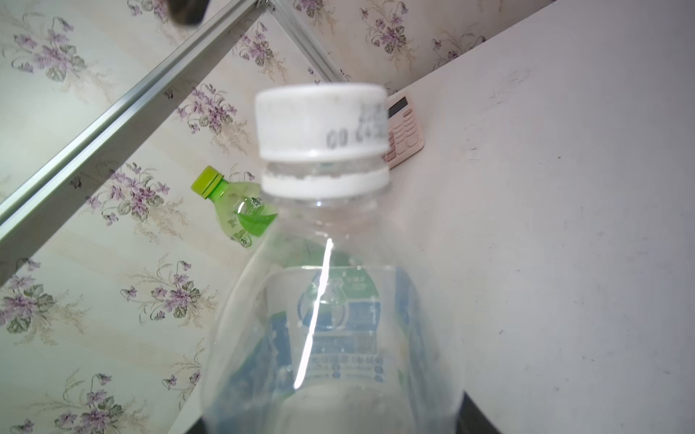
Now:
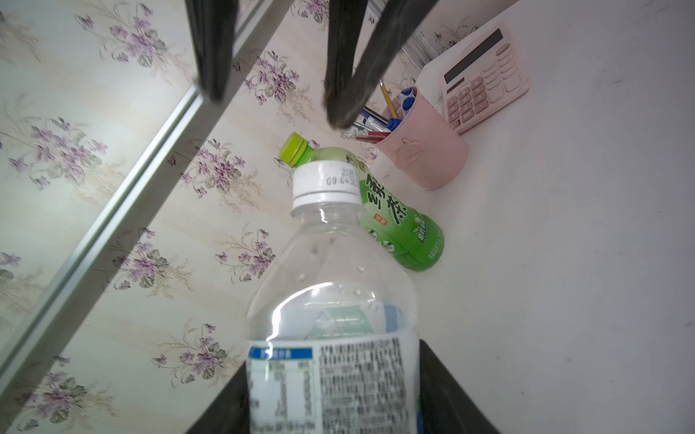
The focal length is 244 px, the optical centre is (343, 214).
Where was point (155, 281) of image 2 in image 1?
[31, 324]
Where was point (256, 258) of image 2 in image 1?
[174, 293]
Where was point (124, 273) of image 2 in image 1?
out of view
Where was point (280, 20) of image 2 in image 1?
[220, 58]
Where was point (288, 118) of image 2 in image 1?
[223, 148]
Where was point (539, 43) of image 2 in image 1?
[432, 112]
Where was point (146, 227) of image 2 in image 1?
[28, 258]
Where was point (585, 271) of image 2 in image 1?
[447, 293]
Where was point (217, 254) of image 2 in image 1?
[124, 289]
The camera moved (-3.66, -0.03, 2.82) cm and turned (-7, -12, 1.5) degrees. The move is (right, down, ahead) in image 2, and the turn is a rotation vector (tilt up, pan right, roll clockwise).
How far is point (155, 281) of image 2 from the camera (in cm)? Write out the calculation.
Same point in image 1: (31, 324)
Lens distortion: small
With the camera's turn undone = (31, 324) rotated by (7, 12, -1.5) degrees = (149, 278)
Shift in x = 149 − 155 = -6 px, too small to triangulate
Estimated depth ≈ 45.7 cm
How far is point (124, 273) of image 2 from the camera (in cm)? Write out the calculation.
Same point in image 1: out of view, so can't triangulate
Estimated depth ≈ 43.9 cm
